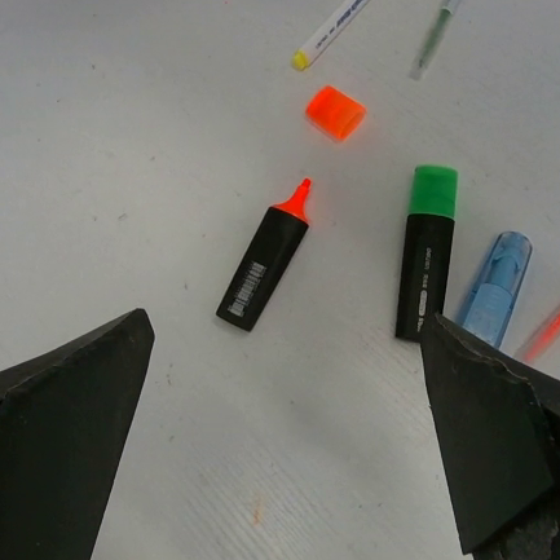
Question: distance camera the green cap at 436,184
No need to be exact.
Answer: The depth is 30 cm.

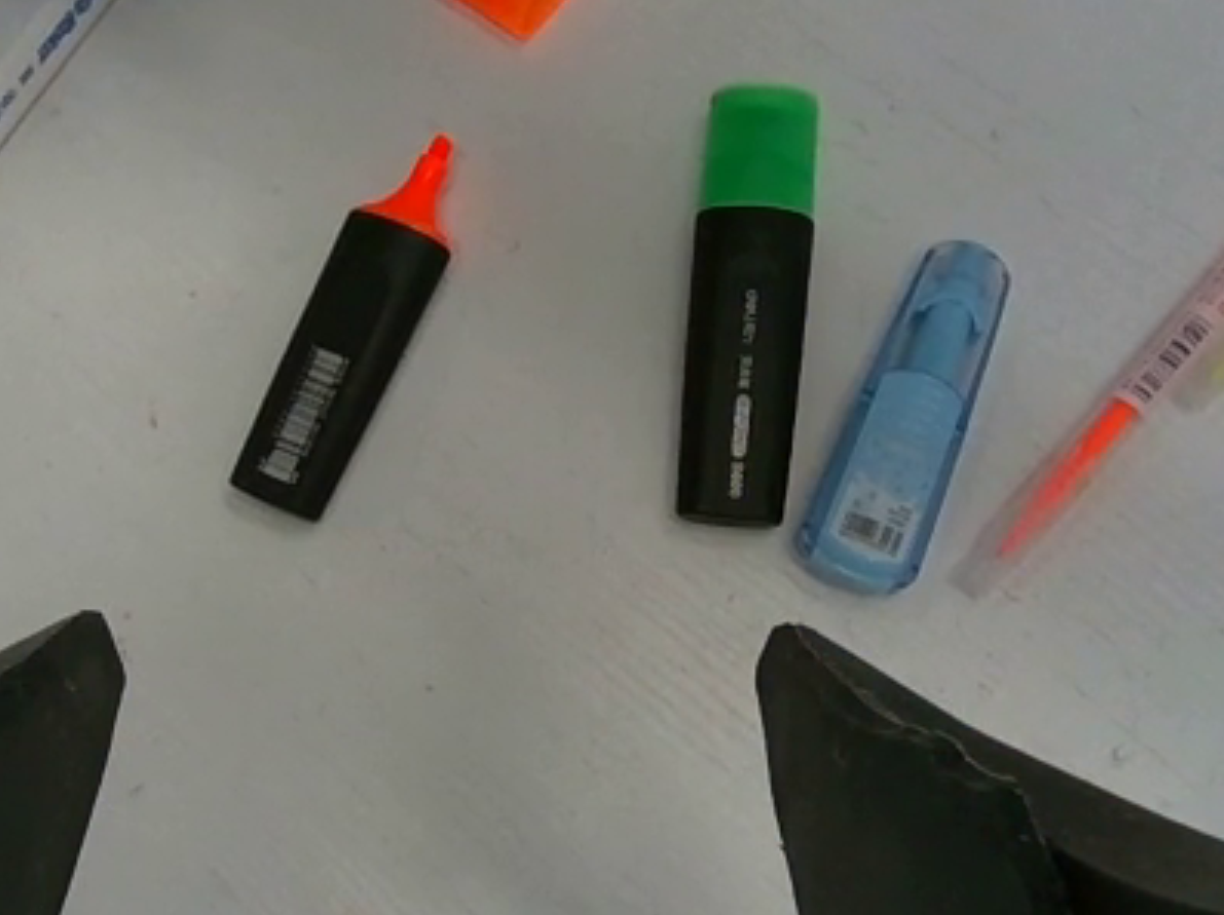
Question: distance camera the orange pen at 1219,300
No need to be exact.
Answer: The depth is 27 cm.

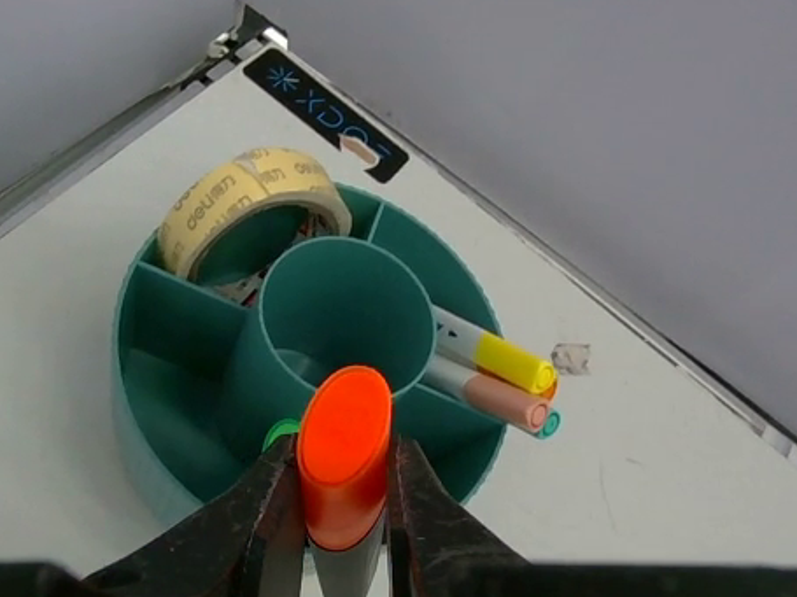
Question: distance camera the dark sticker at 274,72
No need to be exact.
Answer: The depth is 42 cm.

